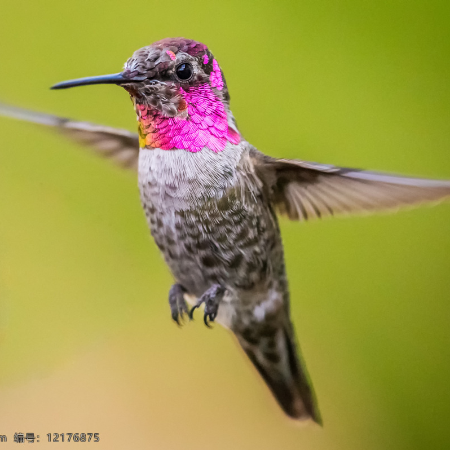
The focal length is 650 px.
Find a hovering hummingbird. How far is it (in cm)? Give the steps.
Pixel: (224, 200)
Opposite edges: (78, 78), (318, 411)
Size in pixels = √((318 − 78)² + (411 − 78)²) = 410 px
Real size ≈ 9.2 cm
Distance = focal length × real size / size in pixels = 650 × 9.2 / 410 = 14.6 cm
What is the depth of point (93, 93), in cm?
17.1
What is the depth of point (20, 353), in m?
0.171
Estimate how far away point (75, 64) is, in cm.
16.9
